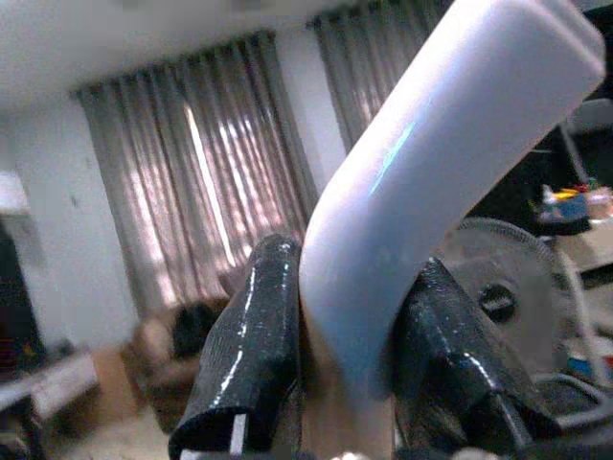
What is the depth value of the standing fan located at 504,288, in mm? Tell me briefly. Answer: Maybe 915mm.
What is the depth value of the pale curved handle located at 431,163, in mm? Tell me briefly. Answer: Maybe 60mm.
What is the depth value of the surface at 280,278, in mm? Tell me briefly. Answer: Maybe 68mm.
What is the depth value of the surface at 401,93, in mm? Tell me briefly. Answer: Maybe 65mm.
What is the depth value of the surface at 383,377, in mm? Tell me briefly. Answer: Maybe 71mm.
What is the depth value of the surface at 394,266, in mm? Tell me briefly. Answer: Maybe 64mm.
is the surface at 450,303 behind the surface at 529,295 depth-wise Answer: no
